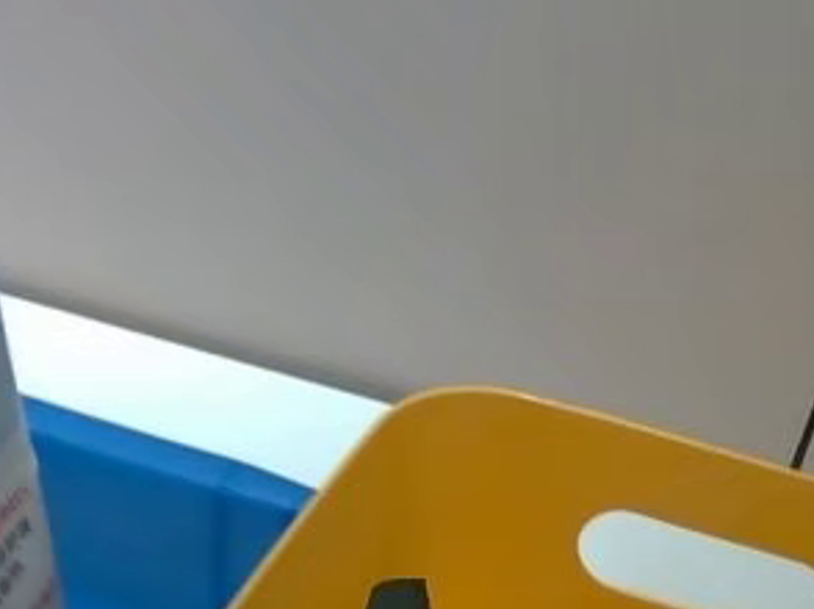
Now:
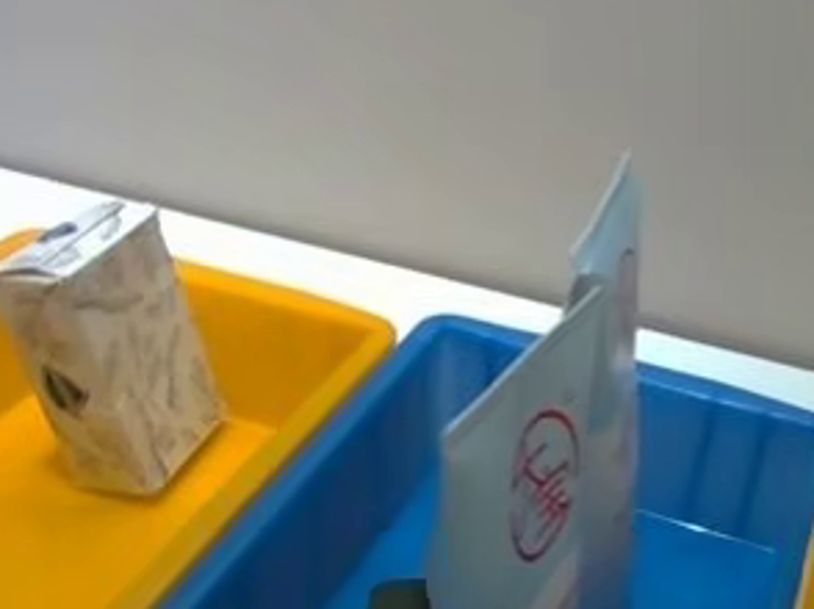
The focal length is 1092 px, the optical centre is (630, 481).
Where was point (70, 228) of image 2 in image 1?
out of view
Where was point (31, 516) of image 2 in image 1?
out of view
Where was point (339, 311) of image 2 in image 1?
out of view
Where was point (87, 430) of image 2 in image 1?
out of view
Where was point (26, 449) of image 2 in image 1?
out of view
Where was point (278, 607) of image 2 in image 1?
out of view
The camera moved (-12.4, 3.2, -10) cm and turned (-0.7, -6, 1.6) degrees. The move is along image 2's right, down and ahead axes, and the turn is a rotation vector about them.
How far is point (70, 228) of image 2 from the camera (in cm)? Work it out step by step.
In image 1: out of view, so can't triangulate
Depth ≈ 39.2 cm
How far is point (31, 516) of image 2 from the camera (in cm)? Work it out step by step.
In image 1: out of view, so can't triangulate
Depth ≈ 42.2 cm
